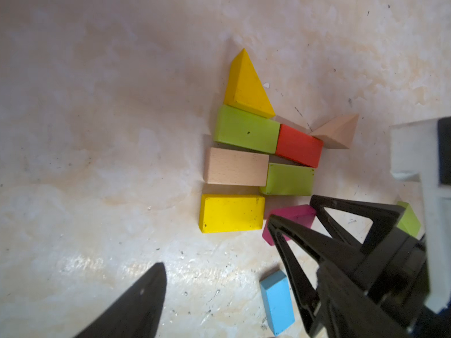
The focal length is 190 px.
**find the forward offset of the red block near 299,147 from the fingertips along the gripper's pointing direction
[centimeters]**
12.5 centimeters

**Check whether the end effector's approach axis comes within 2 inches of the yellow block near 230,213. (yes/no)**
Yes

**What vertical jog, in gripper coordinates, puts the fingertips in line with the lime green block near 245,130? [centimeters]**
Up: 3.5 centimeters

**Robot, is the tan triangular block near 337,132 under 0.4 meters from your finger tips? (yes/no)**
Yes

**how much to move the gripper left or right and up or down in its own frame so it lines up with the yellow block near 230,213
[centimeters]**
Left: 1.0 centimeters, down: 2.8 centimeters

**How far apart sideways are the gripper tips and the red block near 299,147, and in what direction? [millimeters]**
Right: 60 millimeters

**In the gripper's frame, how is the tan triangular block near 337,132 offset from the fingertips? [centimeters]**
Right: 10.1 centimeters, up: 2.5 centimeters, forward: 13.3 centimeters

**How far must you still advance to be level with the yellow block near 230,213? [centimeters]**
7.5 centimeters

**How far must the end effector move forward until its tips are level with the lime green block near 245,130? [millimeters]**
107 millimeters

